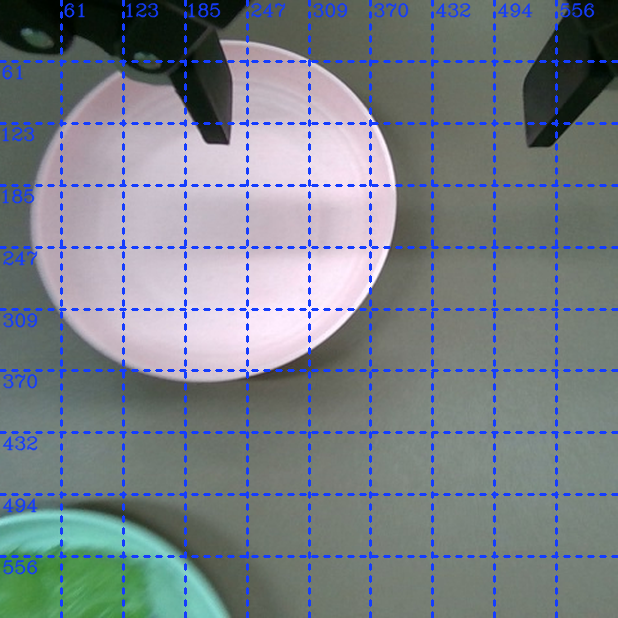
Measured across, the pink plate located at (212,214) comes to 20.3 centimetres.
